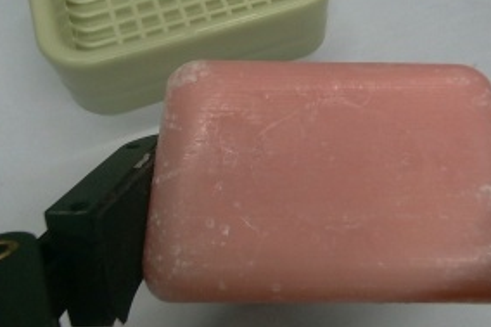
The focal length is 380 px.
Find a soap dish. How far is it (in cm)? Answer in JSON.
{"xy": [180, 7], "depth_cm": 16.8}
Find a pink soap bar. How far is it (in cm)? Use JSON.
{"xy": [336, 185], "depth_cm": 7.1}
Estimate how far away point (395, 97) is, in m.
0.078
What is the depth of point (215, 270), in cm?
6.6
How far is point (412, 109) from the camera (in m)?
0.077
